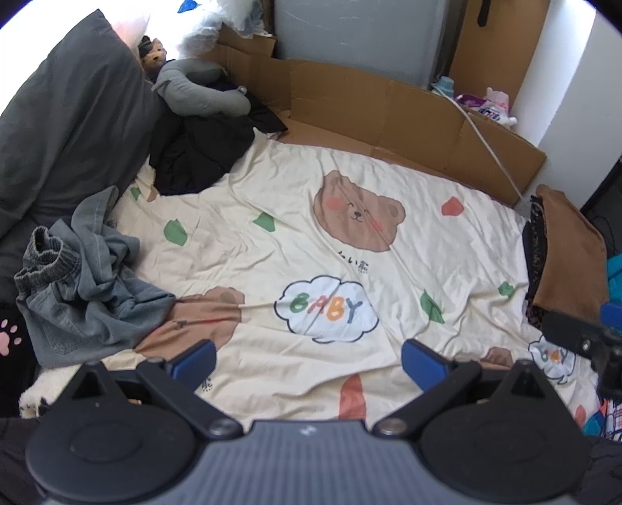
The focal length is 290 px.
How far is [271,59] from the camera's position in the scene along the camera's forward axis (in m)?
0.690

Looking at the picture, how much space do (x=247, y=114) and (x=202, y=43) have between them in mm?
299

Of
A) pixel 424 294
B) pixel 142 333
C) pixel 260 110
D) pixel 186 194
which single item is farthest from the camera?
pixel 260 110

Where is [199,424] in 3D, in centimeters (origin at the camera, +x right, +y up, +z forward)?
(-2.8, -3.8, 6.3)

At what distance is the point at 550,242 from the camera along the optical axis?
0.475 metres

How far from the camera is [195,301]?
53.4 centimetres

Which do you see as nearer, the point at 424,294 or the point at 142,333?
the point at 142,333

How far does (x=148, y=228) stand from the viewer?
23.79 inches

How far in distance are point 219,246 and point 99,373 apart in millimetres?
539

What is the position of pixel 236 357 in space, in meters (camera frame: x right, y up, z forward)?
(-0.125, -0.146, 0.482)

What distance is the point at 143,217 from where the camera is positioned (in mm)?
620

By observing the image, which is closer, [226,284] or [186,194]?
[226,284]

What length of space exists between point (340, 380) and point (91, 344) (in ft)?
1.577

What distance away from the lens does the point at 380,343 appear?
49.4 centimetres

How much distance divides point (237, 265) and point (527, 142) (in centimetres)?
78.1

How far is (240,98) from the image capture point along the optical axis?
71.4 centimetres

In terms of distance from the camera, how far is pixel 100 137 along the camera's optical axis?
1.669 ft

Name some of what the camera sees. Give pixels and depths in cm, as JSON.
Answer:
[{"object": "crumpled grey jeans", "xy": [86, 288], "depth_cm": 42.4}, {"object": "bed", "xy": [467, 241], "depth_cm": 62.3}]
